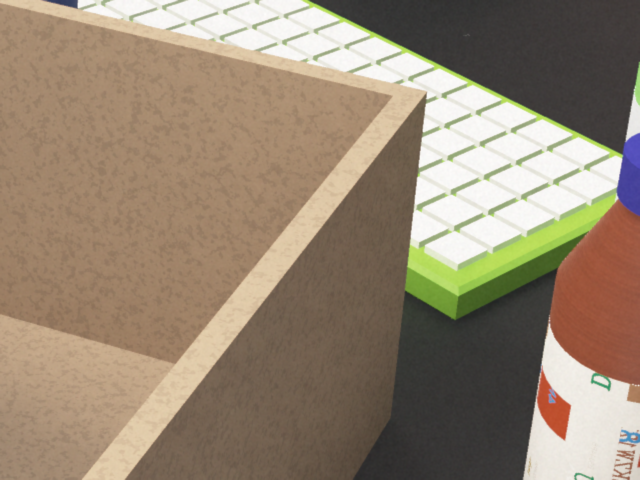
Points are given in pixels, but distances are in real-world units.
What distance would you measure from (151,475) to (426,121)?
38.1cm

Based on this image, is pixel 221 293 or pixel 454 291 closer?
pixel 221 293

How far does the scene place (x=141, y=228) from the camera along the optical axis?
2.096 feet

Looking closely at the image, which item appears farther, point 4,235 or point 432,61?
point 432,61

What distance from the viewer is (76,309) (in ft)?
2.181

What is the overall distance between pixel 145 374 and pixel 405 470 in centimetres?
9.4

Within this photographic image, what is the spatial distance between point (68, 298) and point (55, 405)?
44 millimetres

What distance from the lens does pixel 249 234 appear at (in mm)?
624

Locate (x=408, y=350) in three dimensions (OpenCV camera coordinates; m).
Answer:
(0.031, 0.038, 0.683)

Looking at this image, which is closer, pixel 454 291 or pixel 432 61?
pixel 454 291

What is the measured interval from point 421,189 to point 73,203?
0.514 ft

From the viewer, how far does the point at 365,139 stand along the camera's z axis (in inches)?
21.95

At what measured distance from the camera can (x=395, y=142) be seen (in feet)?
1.856

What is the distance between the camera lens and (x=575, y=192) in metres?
0.754

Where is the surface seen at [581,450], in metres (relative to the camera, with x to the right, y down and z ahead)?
(0.072, 0.058, 0.546)

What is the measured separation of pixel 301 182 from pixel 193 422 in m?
0.168

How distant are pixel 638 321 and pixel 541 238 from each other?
0.207m

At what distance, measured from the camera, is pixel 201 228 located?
630mm

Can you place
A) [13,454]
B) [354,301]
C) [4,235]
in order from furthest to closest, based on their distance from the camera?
[4,235], [13,454], [354,301]

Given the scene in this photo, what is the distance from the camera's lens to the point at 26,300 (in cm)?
67.1

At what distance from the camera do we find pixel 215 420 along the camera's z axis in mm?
469

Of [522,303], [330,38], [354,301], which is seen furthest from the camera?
[330,38]

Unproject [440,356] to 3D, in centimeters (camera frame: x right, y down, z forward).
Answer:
(4.2, 4.0, 68.1)
